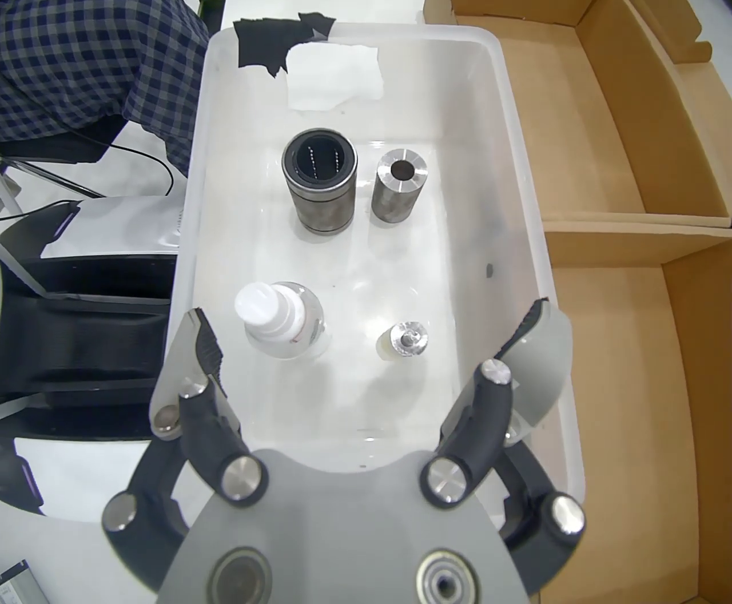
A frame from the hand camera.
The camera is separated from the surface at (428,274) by 243 mm.
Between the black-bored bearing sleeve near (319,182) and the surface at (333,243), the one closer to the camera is the black-bored bearing sleeve near (319,182).
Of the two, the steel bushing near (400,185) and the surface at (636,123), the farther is the surface at (636,123).
